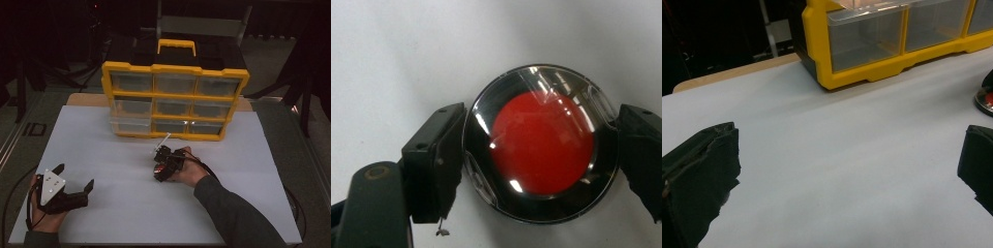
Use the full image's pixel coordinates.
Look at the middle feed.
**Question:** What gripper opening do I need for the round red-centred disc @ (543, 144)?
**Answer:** 3.2 cm

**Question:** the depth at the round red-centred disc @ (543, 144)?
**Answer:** 8.3 cm

